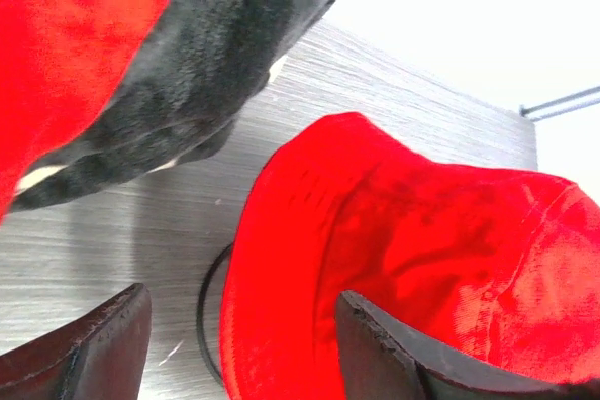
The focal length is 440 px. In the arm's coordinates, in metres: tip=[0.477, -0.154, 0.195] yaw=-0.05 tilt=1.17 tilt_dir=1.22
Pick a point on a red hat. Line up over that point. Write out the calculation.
Red hat: at (484, 252)
Where the gripper would land: (91, 315)
Gap right in the picture: about 0.088 m
Gap up in the picture: about 0.019 m
Picture right, in the arm's axes = (cos(yaw), sin(yaw)) = (cos(-0.05), sin(-0.05)) = (0.999, -0.050)
Picture up, in the arm's axes = (-sin(yaw), cos(yaw)) = (0.050, 0.999)
Move = gap right * picture right + gap up * picture up = 0.088 * (0.999, -0.050) + 0.019 * (0.050, 0.999) = (0.089, 0.015) m
New position = tip + move = (0.477, -0.154) + (0.089, 0.015) = (0.566, -0.139) m
Length of the move = sqrt(0.089^2 + 0.015^2) = 0.090 m
Lined up to begin with (within 0.02 m)? 0.090 >= 0.02, so no
